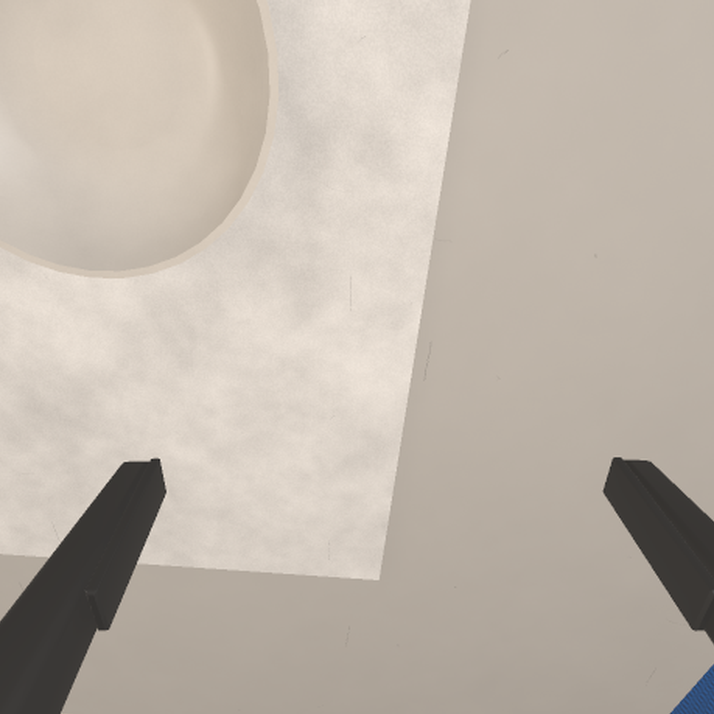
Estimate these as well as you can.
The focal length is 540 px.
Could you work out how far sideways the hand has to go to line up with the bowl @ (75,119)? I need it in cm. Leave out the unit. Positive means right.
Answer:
-11.8
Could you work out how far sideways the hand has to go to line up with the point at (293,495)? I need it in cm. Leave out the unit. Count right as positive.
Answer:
-3.7
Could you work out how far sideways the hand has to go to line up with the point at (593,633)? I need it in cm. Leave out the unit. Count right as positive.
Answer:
17.4
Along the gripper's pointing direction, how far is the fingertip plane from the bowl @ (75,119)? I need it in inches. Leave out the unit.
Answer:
5.9
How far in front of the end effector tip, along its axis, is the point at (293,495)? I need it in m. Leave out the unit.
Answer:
0.156
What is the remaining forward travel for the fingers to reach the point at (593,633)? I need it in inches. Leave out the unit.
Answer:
6.2
